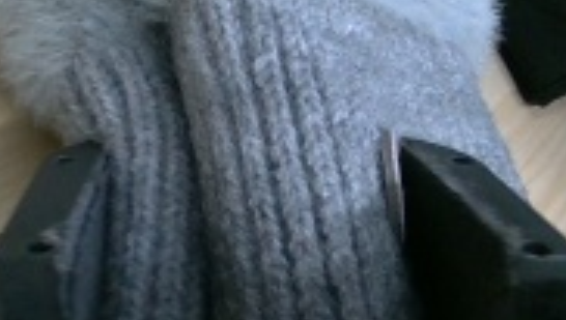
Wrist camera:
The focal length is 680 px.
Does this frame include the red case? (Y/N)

N

